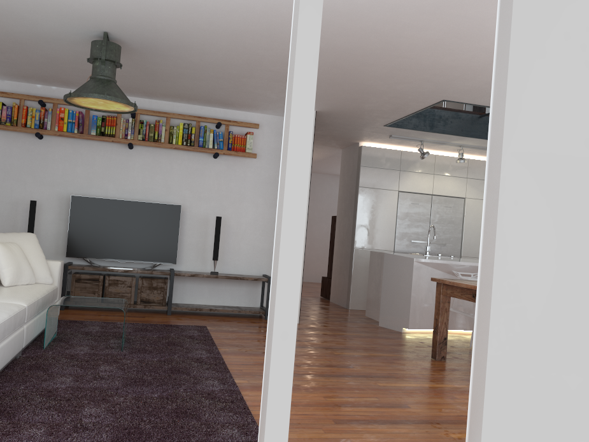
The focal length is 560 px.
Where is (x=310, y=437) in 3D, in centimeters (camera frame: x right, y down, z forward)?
(8, 110, 285)

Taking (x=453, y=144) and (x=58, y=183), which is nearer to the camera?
(x=58, y=183)

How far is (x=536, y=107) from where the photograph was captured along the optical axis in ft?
7.44

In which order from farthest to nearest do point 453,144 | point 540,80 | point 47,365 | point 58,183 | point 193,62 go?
point 453,144
point 58,183
point 193,62
point 47,365
point 540,80

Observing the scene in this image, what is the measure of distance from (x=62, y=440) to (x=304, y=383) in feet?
5.87

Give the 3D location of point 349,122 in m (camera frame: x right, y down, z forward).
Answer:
(0.69, -1.25, 7.18)

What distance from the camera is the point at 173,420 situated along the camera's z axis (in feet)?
9.45

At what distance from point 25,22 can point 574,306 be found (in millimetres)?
4299

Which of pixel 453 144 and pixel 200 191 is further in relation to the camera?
pixel 453 144

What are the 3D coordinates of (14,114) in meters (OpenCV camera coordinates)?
(-3.10, -1.18, 6.21)

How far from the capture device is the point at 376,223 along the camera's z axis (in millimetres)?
8466

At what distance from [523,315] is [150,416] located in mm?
1884

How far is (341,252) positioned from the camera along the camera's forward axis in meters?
8.90

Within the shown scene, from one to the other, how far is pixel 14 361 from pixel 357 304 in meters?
5.42

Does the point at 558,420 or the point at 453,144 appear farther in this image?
the point at 453,144

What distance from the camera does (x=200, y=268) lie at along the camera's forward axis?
22.5ft

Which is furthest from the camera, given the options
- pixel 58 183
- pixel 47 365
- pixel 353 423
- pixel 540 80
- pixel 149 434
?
pixel 58 183

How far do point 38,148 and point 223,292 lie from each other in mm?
2728

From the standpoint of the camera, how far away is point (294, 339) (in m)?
2.02

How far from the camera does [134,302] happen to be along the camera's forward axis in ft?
21.6

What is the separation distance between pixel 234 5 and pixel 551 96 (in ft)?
7.40

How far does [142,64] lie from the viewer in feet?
17.4

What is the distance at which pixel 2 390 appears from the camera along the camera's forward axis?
3.11 m
